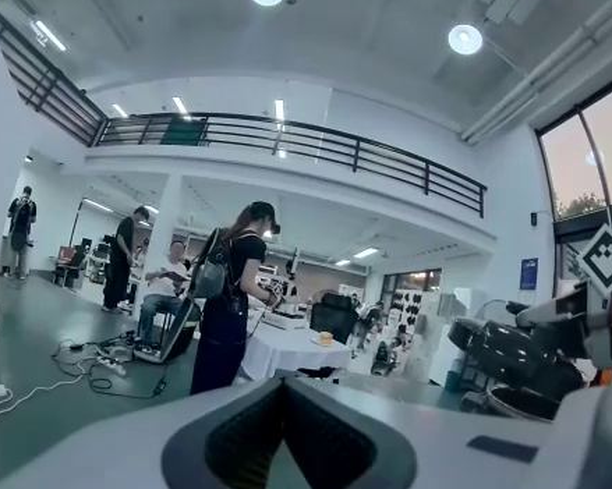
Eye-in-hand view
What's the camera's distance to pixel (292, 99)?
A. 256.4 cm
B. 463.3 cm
B. 463.3 cm
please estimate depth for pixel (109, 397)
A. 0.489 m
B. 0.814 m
B. 0.814 m
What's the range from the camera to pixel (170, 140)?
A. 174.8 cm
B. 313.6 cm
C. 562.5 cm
B. 313.6 cm
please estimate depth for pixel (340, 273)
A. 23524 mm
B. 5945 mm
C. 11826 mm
B. 5945 mm
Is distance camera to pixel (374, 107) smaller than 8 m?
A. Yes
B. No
A. Yes
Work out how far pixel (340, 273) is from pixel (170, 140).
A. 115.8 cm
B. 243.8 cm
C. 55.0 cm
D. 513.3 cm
D. 513.3 cm
